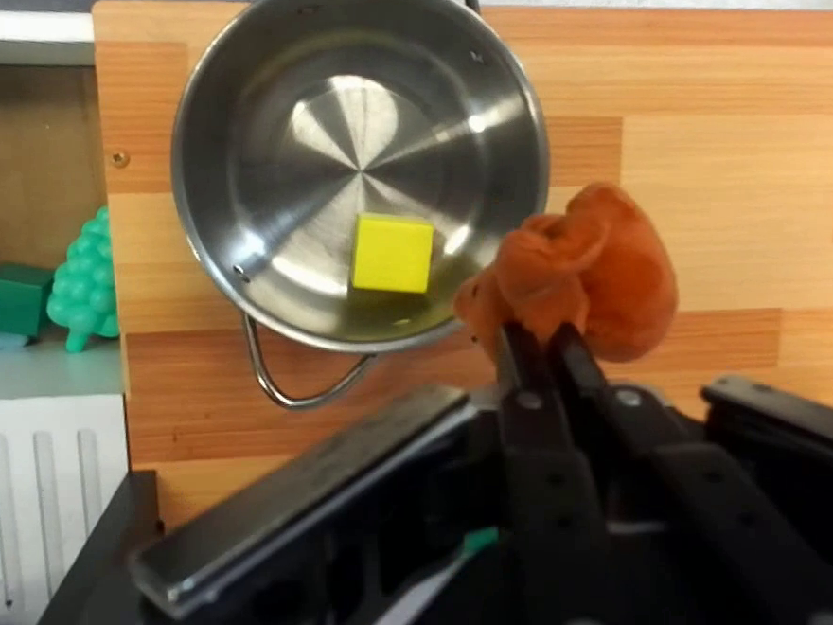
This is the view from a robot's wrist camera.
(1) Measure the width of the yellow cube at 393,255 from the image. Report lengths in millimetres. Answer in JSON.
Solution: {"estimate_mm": 32}
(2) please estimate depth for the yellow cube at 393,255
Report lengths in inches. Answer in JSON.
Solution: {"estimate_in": 11.1}
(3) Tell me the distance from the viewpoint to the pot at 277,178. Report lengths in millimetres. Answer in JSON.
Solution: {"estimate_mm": 298}
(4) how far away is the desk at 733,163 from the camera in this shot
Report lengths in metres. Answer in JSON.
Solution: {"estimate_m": 0.322}
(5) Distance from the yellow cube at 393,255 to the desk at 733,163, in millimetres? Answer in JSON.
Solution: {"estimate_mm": 167}
